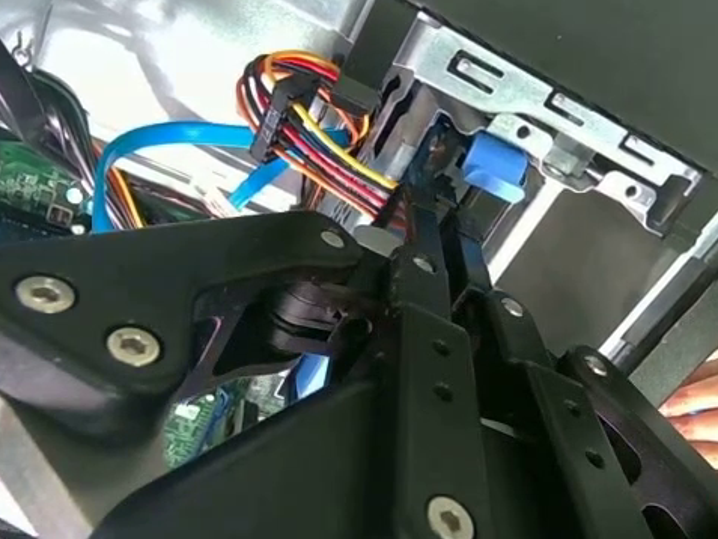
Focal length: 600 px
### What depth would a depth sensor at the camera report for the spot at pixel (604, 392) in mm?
about 109 mm

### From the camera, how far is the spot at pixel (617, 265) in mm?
about 204 mm

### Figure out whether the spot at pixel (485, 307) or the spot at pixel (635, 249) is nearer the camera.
the spot at pixel (485, 307)

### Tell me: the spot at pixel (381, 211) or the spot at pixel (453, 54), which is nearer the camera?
the spot at pixel (453, 54)

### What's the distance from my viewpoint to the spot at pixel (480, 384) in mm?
about 112 mm

